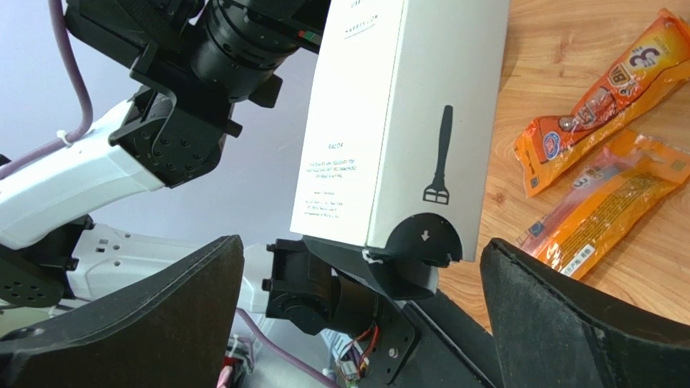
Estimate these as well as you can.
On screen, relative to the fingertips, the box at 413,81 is higher.
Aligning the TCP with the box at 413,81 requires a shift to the right.
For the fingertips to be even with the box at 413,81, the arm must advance 27 millimetres.
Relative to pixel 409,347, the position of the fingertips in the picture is higher.
